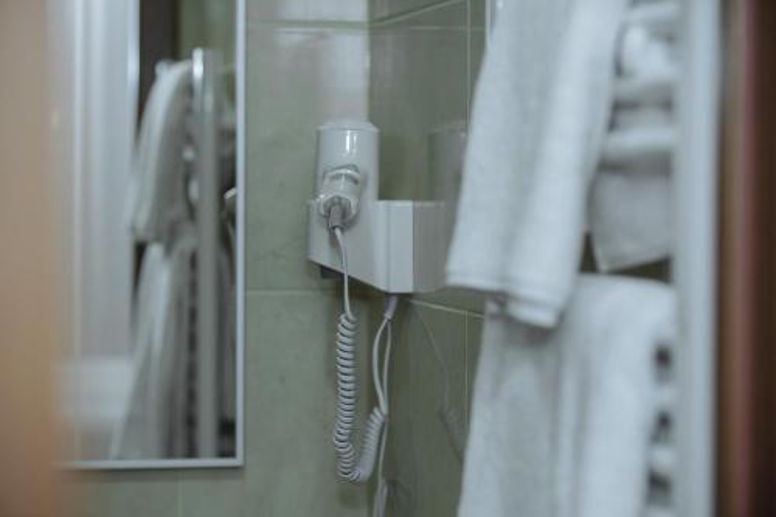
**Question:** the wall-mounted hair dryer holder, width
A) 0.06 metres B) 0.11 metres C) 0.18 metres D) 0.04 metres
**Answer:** C

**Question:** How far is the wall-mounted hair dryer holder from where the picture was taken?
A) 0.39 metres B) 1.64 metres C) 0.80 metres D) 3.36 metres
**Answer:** B

